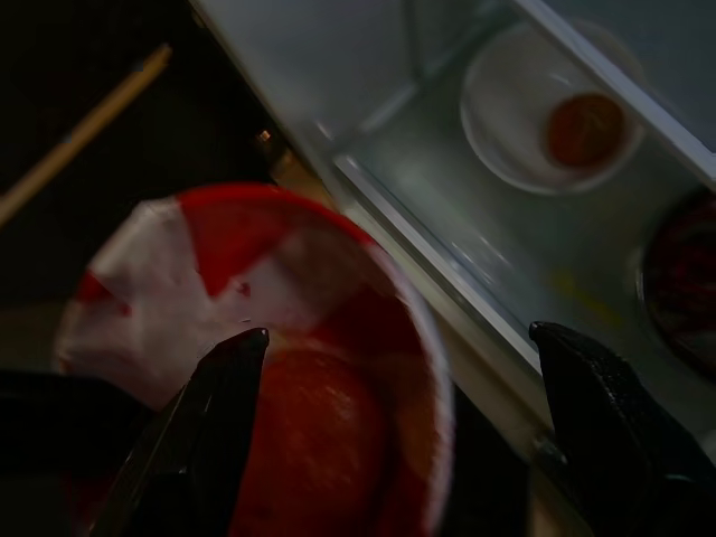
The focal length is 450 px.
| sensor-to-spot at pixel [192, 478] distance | 6.9 centimeters. |
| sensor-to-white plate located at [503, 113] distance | 37.8 centimeters. |
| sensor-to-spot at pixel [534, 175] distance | 36.8 centimeters. |
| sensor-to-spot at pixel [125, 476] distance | 6.7 centimeters. |
